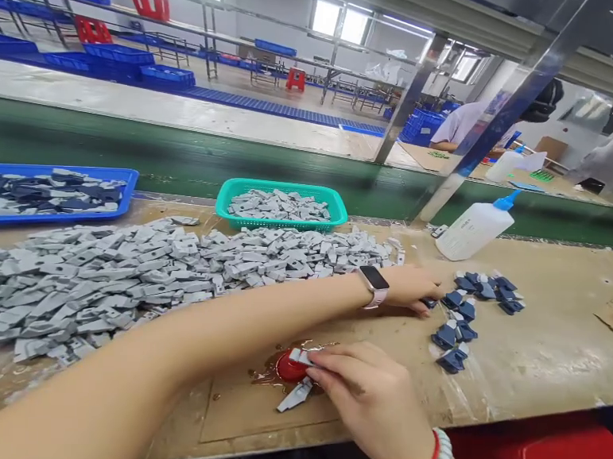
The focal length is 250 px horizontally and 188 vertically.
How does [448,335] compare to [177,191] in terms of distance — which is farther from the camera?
[177,191]

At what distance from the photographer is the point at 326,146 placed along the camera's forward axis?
2.911ft

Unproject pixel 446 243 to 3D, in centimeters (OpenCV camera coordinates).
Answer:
(28.1, 3.6, 46.7)

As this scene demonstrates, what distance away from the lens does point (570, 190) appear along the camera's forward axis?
1.140m

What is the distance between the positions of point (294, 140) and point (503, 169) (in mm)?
870

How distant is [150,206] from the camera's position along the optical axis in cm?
48.7

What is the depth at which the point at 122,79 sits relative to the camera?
128.44 inches

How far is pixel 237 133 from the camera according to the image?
33.15 inches

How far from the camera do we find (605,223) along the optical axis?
4.136 ft

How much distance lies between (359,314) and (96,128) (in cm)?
87.1

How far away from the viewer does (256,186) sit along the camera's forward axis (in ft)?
1.713

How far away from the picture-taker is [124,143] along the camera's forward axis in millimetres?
726

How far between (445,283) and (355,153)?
0.683m

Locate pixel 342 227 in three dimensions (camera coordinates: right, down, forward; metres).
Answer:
(0.074, -0.004, 0.502)

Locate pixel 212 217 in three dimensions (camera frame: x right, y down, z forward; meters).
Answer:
(-0.159, -0.028, 0.482)

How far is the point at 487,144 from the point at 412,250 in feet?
0.925

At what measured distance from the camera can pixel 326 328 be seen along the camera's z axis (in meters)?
0.329

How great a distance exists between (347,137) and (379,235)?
2.534 ft

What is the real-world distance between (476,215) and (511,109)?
0.218m
